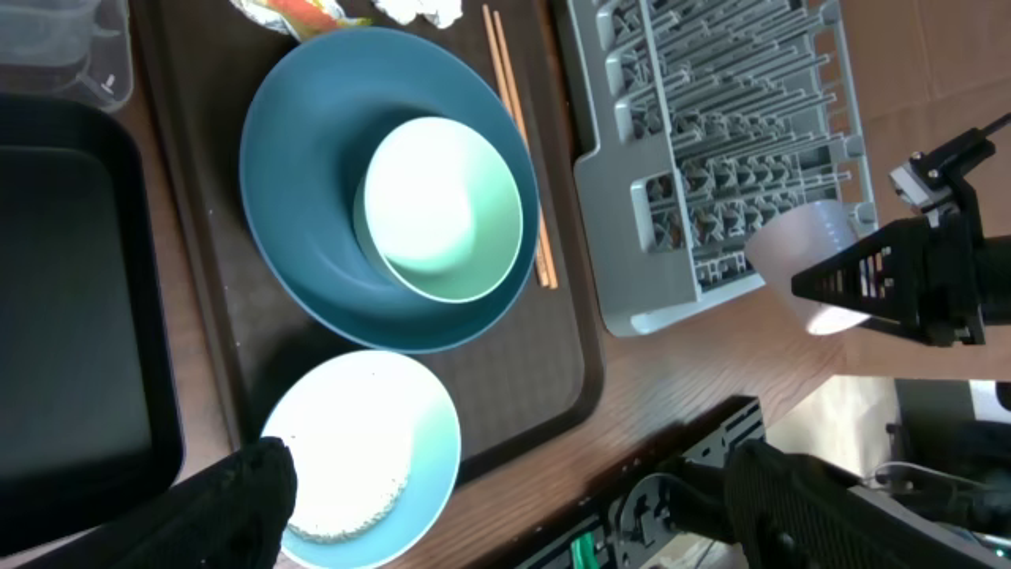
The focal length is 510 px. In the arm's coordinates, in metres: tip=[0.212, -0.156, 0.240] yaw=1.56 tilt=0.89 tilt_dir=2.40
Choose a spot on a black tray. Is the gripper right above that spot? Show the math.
Black tray: pixel (89, 418)
Where the gripper would land: (227, 396)
Offset right in the image ≈ -0.059 m
Offset up in the image ≈ -0.009 m
Image right, in the arm's axes = (cos(yaw), sin(yaw)) = (cos(1.56), sin(1.56)) = (0.011, 1.000)
Image up, in the arm's axes = (-sin(yaw), cos(yaw)) = (-1.000, 0.011)
Move = offset right × image right + offset up × image up = -0.059 × (0.011, 1.000) + (-0.009) × (-1.000, 0.011) = (0.008, -0.059) m
New position = tip + move = (0.212, -0.156) + (0.008, -0.059) = (0.220, -0.215) m
Distance to move = √(0.008² + (-0.059)²) = 0.060 m
Lined up (within 0.02 m)? 0.060 ≥ 0.02, so no
